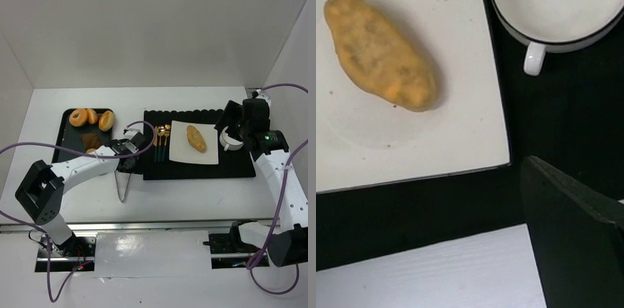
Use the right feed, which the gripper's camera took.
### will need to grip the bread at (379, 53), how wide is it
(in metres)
0.06

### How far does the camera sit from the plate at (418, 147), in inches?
15

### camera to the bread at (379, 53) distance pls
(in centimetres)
36

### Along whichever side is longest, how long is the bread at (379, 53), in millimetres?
133

